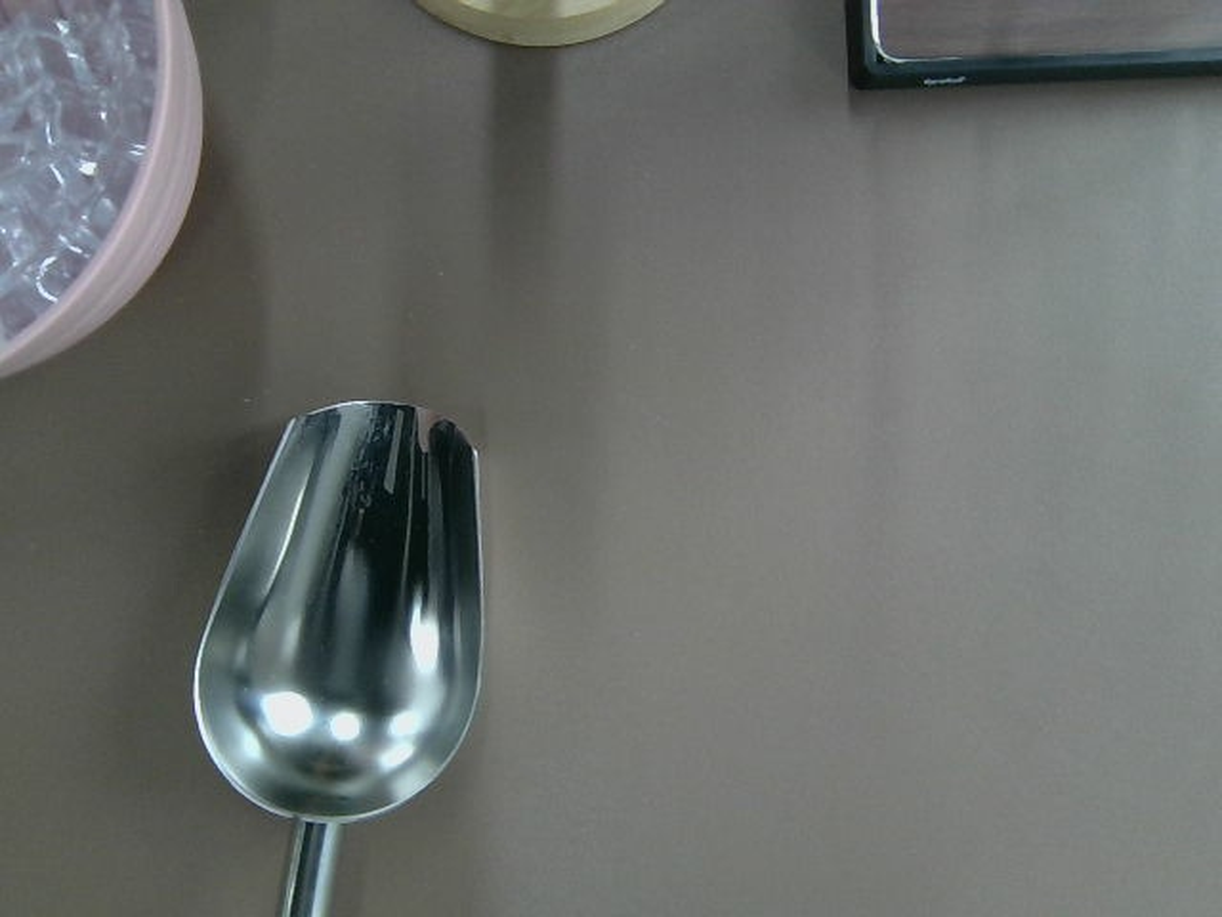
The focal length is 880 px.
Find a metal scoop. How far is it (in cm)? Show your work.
Pixel: (337, 667)
Edge pixels: (288, 814), (431, 412)
Span in pixels = sqrt((431 - 288)^2 + (814 - 412)^2) = 427 px
Actual span ≈ 14.9 cm
Depth = focal length * actual span / span in pixels = 880 * 14.9 / 427 = 30.7 cm
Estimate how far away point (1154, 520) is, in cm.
35.8
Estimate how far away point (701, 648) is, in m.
0.35
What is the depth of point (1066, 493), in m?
0.36
